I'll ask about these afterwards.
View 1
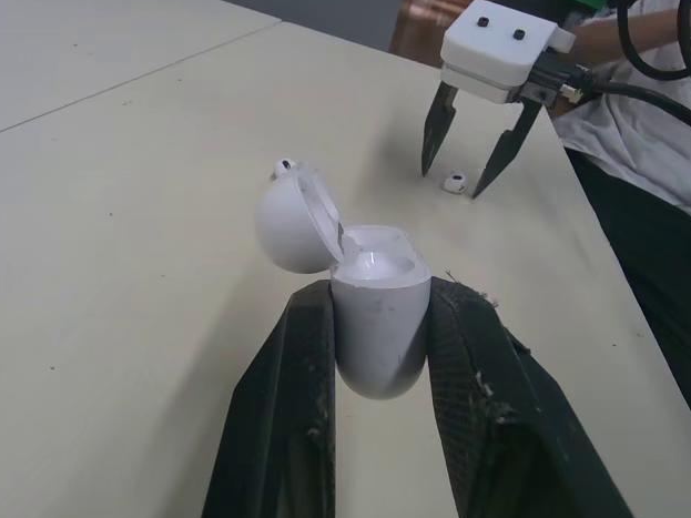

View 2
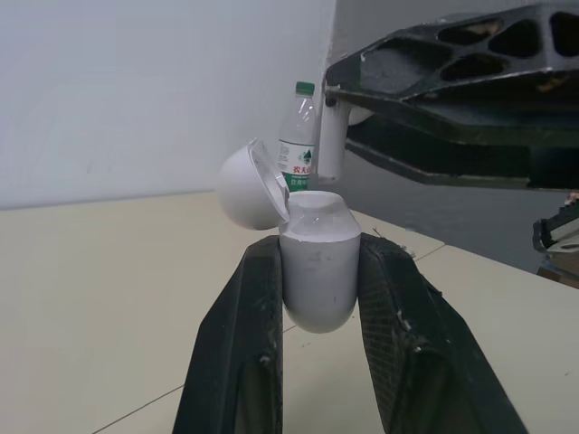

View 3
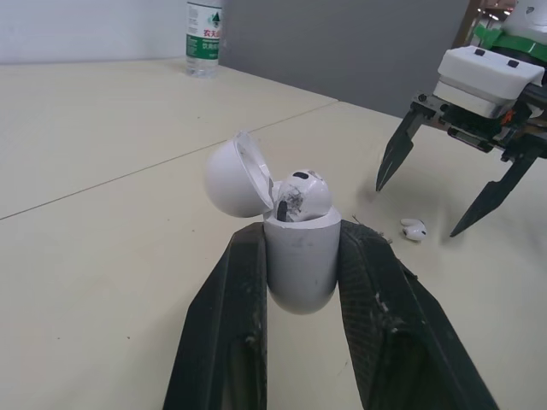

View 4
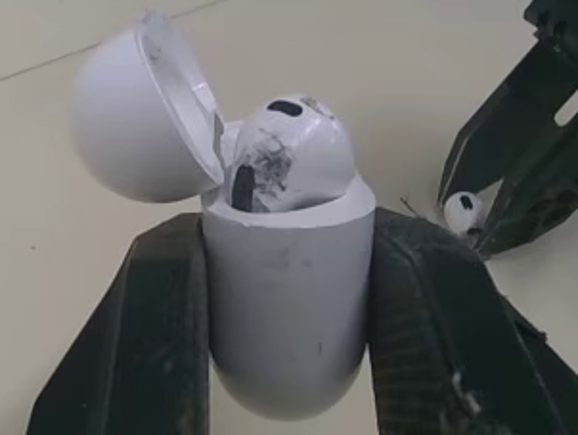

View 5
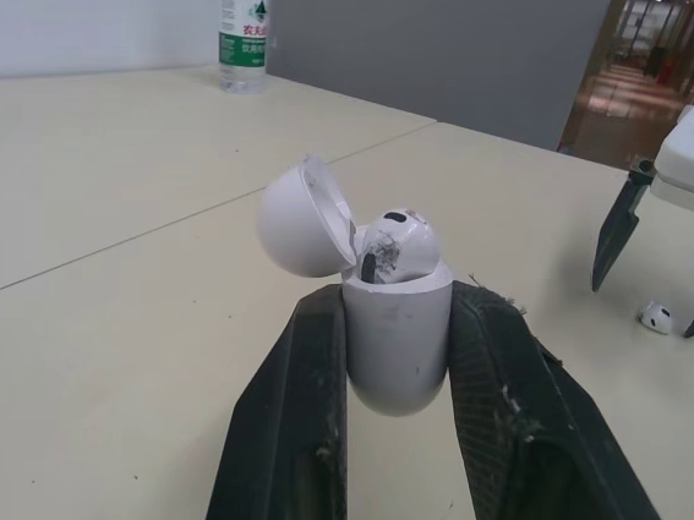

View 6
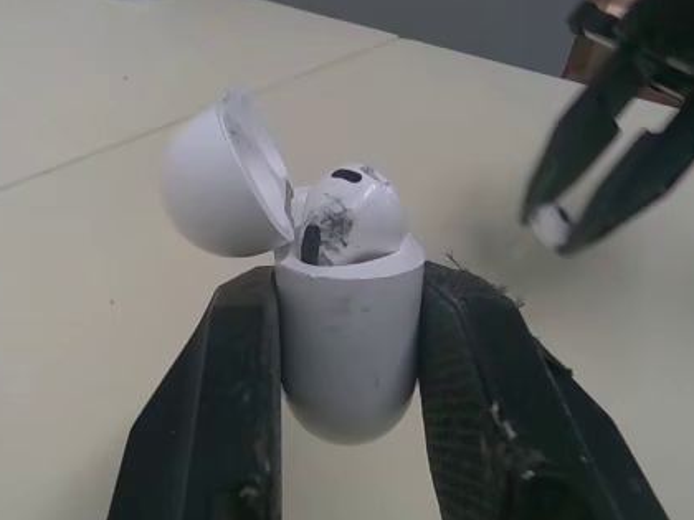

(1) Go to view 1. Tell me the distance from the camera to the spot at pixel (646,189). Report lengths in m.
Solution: 0.904 metres
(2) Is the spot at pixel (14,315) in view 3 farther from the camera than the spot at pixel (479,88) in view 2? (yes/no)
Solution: yes
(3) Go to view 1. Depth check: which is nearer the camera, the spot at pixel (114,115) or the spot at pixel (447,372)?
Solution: the spot at pixel (447,372)
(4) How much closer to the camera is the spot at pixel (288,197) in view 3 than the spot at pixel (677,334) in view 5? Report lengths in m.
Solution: 0.201 metres
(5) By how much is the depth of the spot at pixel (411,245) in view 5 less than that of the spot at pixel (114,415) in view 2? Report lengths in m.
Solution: 0.129 metres
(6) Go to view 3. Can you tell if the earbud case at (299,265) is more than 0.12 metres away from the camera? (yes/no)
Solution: no
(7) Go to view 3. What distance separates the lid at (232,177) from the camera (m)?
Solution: 0.082 metres
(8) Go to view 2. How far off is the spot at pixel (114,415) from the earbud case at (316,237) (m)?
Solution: 0.200 metres
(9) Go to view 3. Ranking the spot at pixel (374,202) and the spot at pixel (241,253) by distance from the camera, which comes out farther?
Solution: the spot at pixel (374,202)
